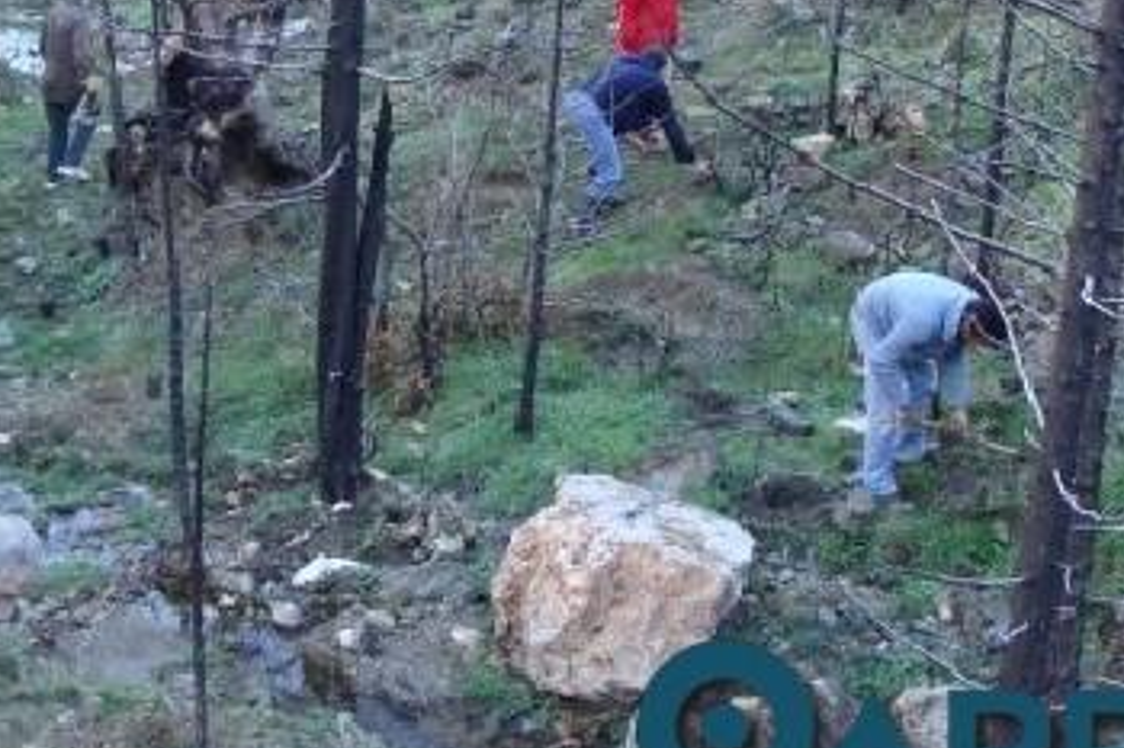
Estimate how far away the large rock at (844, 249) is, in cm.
1096.1
